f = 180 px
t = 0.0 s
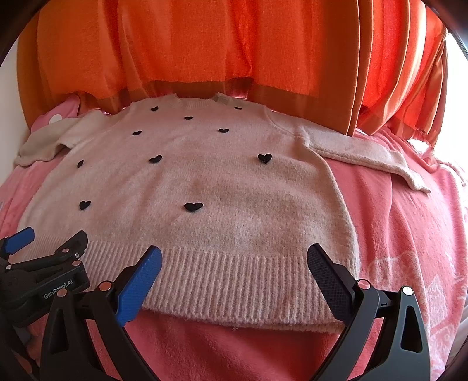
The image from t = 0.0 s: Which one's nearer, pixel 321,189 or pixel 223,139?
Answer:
Pixel 321,189
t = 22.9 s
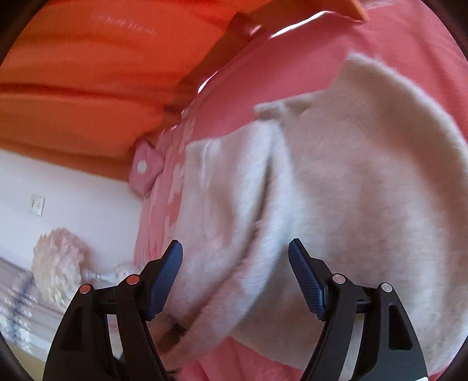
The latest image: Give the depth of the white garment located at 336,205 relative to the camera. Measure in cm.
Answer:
12.6cm
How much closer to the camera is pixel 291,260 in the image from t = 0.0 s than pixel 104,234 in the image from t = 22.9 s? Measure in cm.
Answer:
49.9cm
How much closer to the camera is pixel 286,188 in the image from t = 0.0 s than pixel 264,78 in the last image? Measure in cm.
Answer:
5.7cm
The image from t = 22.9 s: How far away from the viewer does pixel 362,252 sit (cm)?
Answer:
10.2cm
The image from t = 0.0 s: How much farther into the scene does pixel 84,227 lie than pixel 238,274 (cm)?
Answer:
2.0cm
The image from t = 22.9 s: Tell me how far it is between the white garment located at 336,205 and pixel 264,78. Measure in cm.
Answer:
24.8cm
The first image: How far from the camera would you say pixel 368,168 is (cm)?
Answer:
27.0cm
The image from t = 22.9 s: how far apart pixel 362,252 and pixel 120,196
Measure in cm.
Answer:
89.8cm
